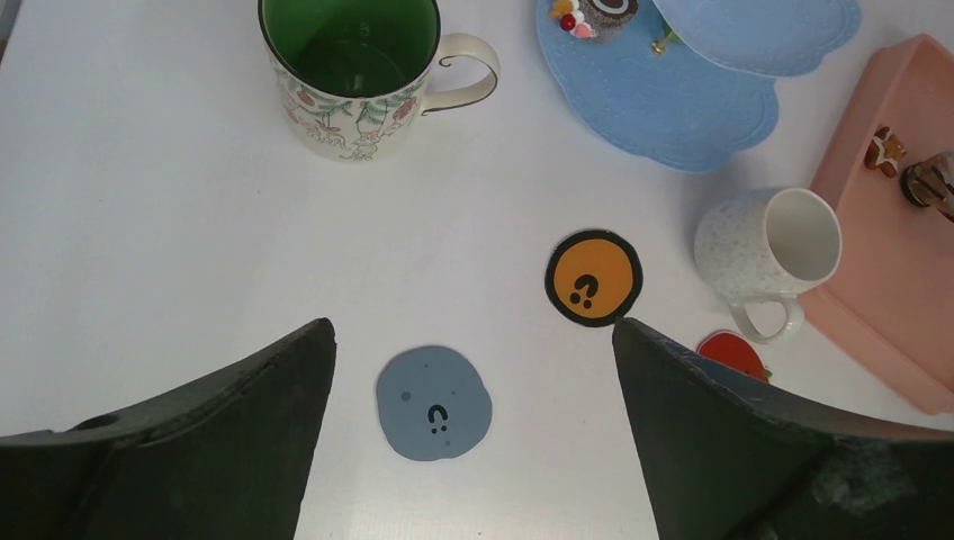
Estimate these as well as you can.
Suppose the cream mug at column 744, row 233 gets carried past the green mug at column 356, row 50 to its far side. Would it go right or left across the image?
left
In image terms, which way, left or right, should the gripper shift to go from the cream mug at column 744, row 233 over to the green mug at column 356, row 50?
left
